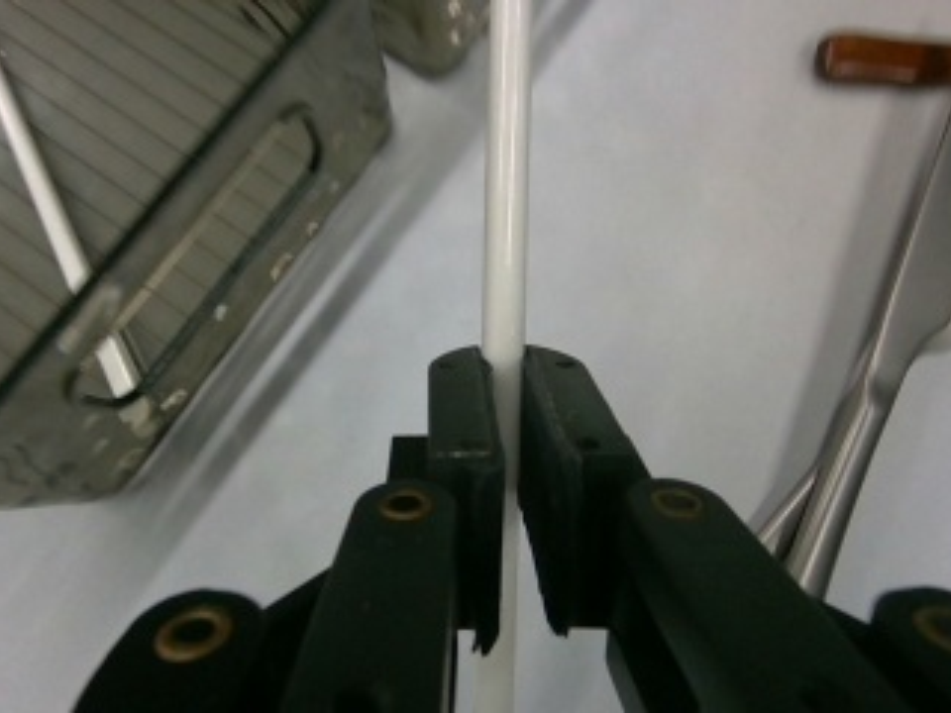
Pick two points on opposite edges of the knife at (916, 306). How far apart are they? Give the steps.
True span: about 2.1 cm
Endpoints: (883, 294), (950, 320)
Span in pixels = sqrt((950 - 883)^2 + (320 - 294)^2) = 72 px
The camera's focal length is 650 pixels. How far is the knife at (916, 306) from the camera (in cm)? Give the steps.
Depth = focal length * true span / span in pixels = 650 * 2.1 / 72 = 19.0 cm
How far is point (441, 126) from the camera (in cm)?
20.8
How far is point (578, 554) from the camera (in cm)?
7.4
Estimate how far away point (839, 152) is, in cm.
20.5
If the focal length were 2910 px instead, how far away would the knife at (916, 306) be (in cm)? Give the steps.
Depth = focal length * true span / span in pixels = 2910 * 2.1 / 72 = 84.9 cm
